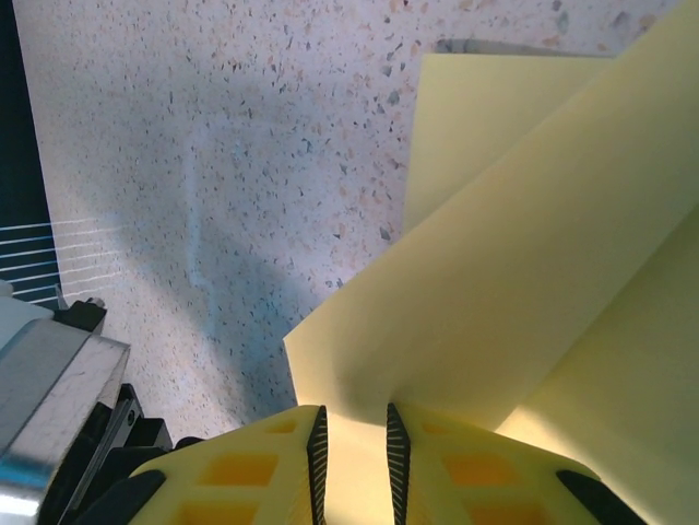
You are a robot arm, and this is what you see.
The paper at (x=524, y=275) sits 3.4 in from the camera.
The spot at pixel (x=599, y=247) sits 3.1 in from the camera.
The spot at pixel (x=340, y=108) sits 4.8 in from the camera.
